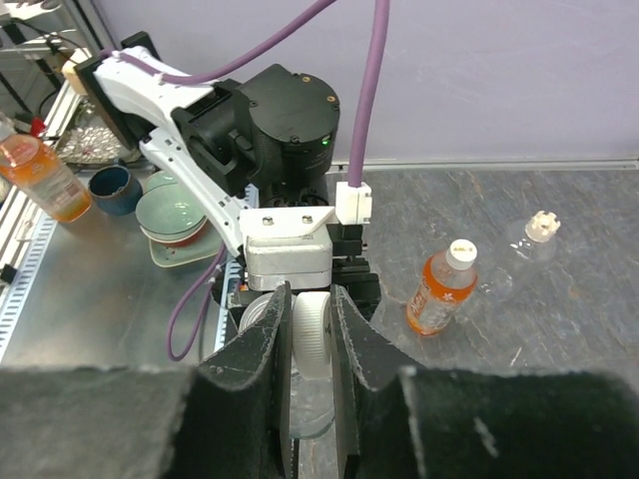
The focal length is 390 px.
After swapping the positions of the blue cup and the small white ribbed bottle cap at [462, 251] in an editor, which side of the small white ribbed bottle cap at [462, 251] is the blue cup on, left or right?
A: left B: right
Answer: B
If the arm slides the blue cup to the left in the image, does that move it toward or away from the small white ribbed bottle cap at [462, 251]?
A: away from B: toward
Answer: A
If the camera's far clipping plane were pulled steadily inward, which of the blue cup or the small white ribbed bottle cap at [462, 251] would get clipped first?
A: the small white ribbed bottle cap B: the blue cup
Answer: B
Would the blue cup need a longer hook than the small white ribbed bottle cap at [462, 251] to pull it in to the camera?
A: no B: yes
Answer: B
